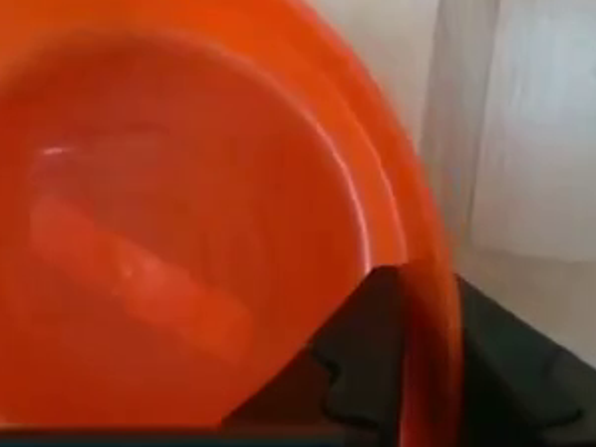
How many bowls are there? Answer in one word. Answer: One
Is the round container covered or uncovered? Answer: It is uncovered.
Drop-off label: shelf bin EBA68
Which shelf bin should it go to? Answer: It should go to shelf bin EBA68.
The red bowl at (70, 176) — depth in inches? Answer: Around 5.8 inches.
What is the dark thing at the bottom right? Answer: The black gripper fingers
